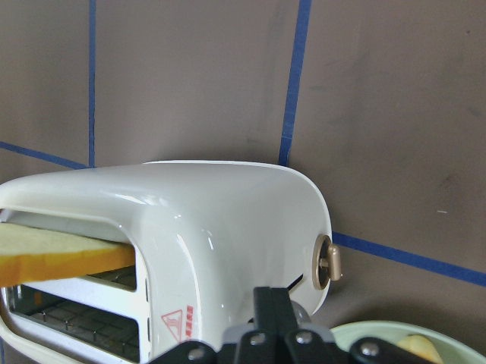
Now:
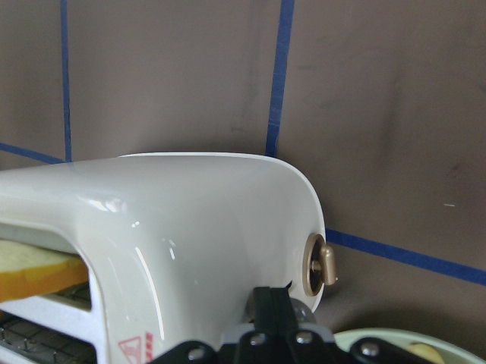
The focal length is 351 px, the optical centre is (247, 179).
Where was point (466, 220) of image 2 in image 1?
[457, 225]
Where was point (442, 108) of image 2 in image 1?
[436, 127]
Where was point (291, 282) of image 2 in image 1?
[301, 276]
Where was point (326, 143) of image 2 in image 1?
[333, 155]
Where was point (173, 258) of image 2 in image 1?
[214, 251]
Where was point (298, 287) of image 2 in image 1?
[308, 281]
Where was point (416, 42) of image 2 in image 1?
[414, 69]
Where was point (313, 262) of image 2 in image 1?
[321, 259]
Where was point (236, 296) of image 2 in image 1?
[262, 284]
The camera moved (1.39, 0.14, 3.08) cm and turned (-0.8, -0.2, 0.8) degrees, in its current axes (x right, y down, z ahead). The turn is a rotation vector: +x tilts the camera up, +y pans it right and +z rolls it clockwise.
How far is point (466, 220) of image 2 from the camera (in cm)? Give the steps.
Match in image 1: (457, 225)
Lens distortion: small
Corrected for the turn = (457, 225) rotated by (0.8, 0.2, -0.8) degrees = (459, 217)
Parallax in x = 459 − 466 = -7 px, too small to triangulate
Estimated depth ≈ 22.1 cm
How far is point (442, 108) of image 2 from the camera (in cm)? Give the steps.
Match in image 1: (436, 127)
Lens distortion: small
Corrected for the turn = (436, 127) rotated by (0.8, 0.2, -0.8) degrees = (437, 119)
Parallax in y = 119 − 108 = 11 px
Pixels from centre = 119 − 179 = -60 px
Depth = (focal length × move down − pixels from centre × move ahead) ÷ parallax = (351 × 0.14 − (-60) × 3.08) ÷ 11 = (49.14 − (-184.8)) ÷ 11 = 233.94 ÷ 11 = 21.3 cm
